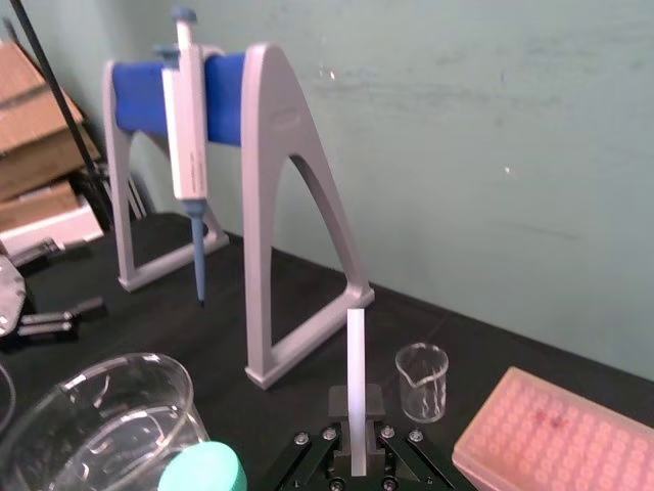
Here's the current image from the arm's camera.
<question>Is the pink tip box seen at (552,435) more distant from the camera than 50 cm? Reply YES or NO.</question>
<answer>NO.</answer>
<question>How far do you reckon the spot at (636,72) is from the pink tip box seen at (552,435) (centimetres)?</question>
<answer>42.0 cm.</answer>
<question>Please tell me whether the spot at (591,340) or the spot at (636,72) is farther from the camera.</question>
<answer>The spot at (591,340).</answer>
<question>Determine whether the spot at (344,17) is positioned farther from the camera than the spot at (62,53). Reply YES or NO.</question>
<answer>NO.</answer>
<question>Which has more distance from the camera: the spot at (448,219) or the spot at (89,432)?</question>
<answer>The spot at (448,219).</answer>
